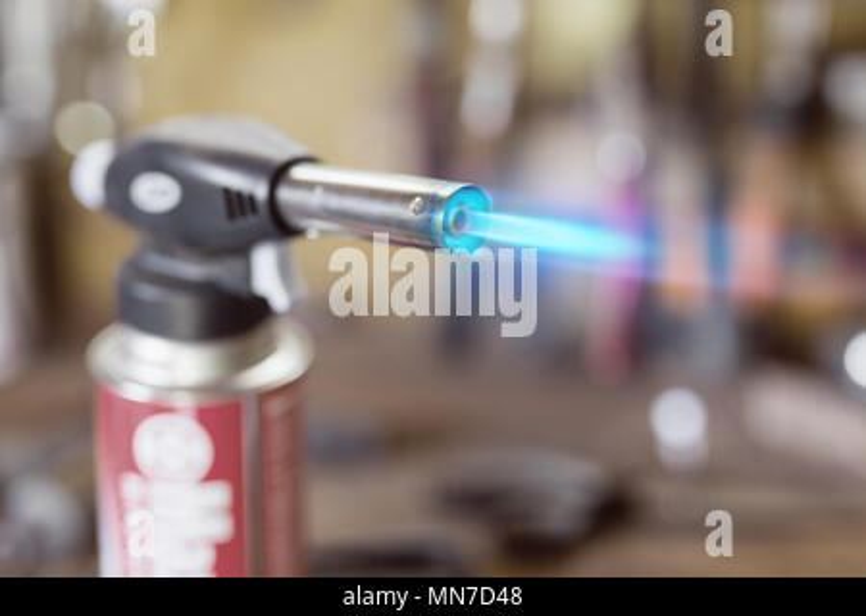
Q1. What's the 3D distance the chrome metal tube near 382,205 to the blue flame near 557,237?
A) 15.4 cm B) 4.0 cm C) 6.3 cm D) 9.9 cm
A1. C)

Q2. Estimate depth: the blow torch.
A) 65.2 cm B) 37.1 cm
A2. A)

Q3. Please tell me the depth of the red label on canister as seen from the camera.
A) 65.2 cm B) 114.6 cm
A3. A)

Q4. What distance separates the spot at 283,176 from the camera?
A) 108.0 cm B) 321.3 cm C) 62.6 cm D) 186.3 cm
A4. C)

Q5. The nozzle tip — depth?
A) 57.6 cm B) 38.0 cm
A5. A)

